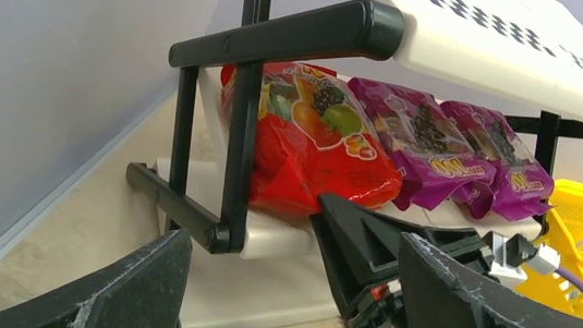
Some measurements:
1. For the red bag at (317, 148), the stationary target, which direction must the magenta candy bag at (519, 190) be moved horizontally in the image?
Left
2. In the direction the gripper is pointing, would moving 0.4 meters leave the fingertips short of the magenta candy bag at (519, 190)?
No
